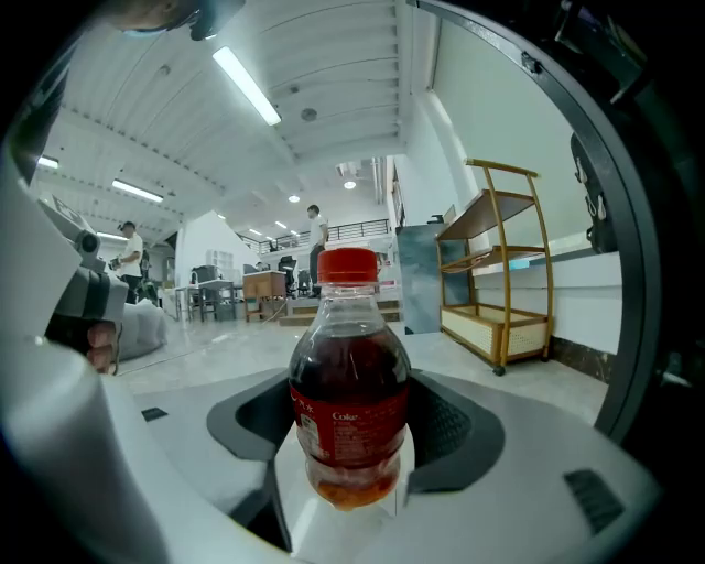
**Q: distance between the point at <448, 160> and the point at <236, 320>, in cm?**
I get 392.9 cm.

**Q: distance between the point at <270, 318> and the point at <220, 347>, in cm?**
I get 138.0 cm.

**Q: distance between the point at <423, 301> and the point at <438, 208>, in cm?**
I get 108.8 cm.

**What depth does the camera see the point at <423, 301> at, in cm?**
About 115.0 cm.

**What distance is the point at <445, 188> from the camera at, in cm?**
128.2 cm or so.

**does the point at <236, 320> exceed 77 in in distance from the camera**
yes

